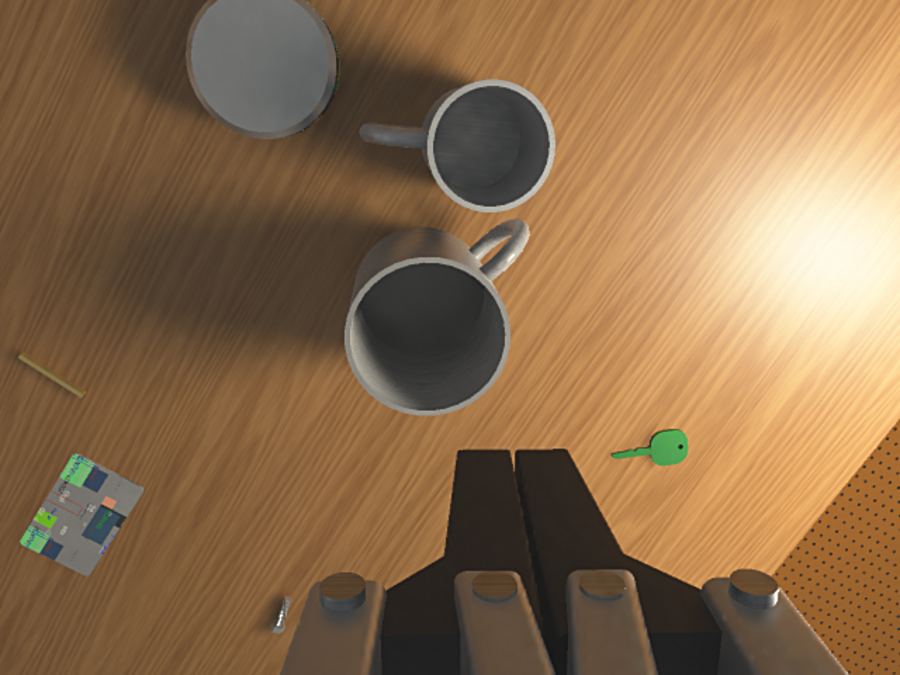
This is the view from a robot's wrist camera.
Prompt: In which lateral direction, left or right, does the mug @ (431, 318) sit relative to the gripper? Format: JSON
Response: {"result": "left"}

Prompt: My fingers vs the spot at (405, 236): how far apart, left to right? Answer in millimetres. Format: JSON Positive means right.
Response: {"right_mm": -34}

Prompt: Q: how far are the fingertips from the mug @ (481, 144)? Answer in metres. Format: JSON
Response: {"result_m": 0.39}

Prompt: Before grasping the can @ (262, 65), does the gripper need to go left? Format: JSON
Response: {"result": true}

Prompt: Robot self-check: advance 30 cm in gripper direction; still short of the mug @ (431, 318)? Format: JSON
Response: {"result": true}

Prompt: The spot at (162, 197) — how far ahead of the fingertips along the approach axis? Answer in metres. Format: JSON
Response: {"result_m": 0.38}

